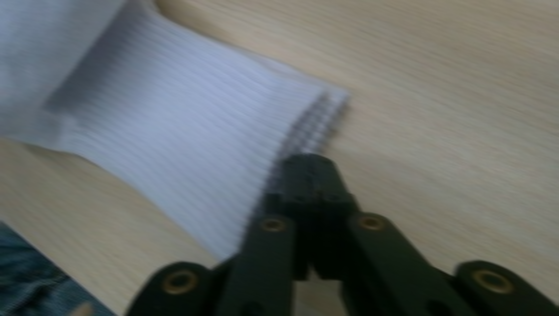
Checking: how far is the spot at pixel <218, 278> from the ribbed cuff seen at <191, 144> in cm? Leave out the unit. 5.5
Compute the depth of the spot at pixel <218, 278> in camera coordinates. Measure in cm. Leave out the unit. 6.1
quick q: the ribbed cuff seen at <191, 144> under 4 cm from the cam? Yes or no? No
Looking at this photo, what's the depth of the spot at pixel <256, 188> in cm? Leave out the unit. 9.1
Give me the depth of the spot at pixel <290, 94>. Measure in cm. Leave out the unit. 9.5
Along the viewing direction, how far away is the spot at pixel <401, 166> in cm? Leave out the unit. 10.7
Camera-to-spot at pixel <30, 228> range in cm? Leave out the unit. 13.7
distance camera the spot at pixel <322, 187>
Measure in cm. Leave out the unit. 7.8
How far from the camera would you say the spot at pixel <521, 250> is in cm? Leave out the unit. 9.7
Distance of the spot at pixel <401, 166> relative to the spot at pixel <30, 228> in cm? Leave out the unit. 17.1
